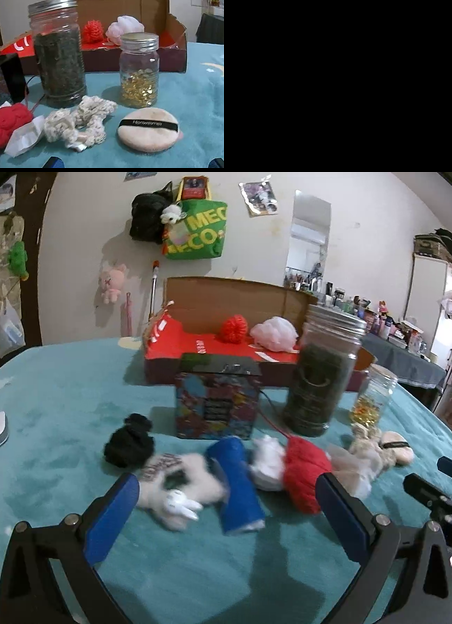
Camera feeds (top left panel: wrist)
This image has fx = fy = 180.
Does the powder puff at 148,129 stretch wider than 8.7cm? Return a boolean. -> false
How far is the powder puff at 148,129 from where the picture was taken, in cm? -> 15.3
